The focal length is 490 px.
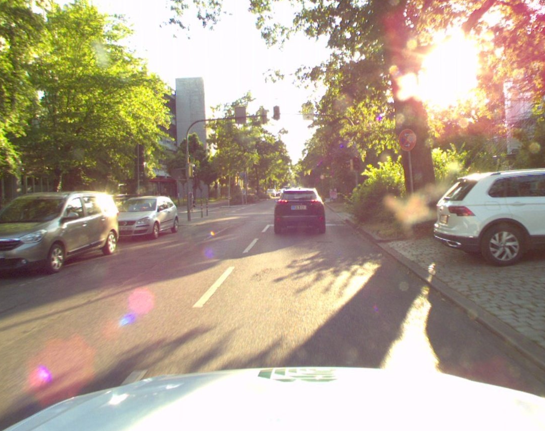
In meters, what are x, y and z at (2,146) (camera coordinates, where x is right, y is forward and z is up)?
(-7.50, 13.75, 1.92)

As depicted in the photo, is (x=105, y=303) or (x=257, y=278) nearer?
(x=105, y=303)

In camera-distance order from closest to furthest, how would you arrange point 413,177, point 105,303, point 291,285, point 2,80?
point 105,303, point 291,285, point 2,80, point 413,177

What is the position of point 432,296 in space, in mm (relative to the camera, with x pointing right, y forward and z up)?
(2312, 6999, -1146)

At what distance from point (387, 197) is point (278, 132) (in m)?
41.0

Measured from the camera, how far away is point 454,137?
4942 cm

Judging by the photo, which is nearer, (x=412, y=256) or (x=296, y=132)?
(x=412, y=256)

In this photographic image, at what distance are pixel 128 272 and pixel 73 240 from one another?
193cm

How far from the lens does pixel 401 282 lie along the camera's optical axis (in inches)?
311

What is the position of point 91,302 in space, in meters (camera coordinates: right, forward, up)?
(-2.62, 7.27, -1.23)

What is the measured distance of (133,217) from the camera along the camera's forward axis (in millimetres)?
16491

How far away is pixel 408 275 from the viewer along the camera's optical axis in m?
8.62

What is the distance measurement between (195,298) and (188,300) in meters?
0.10

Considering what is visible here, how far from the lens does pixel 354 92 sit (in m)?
11.5

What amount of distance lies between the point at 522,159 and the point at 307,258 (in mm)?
7821

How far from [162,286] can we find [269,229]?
11.1 metres

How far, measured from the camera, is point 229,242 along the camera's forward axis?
14686 millimetres

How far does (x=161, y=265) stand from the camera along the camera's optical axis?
10.6m

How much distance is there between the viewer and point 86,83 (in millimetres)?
21597

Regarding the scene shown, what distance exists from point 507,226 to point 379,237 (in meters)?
6.03

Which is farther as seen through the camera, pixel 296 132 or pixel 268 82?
pixel 296 132

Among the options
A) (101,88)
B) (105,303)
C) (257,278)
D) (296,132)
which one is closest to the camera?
(105,303)

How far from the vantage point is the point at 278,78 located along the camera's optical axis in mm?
14172
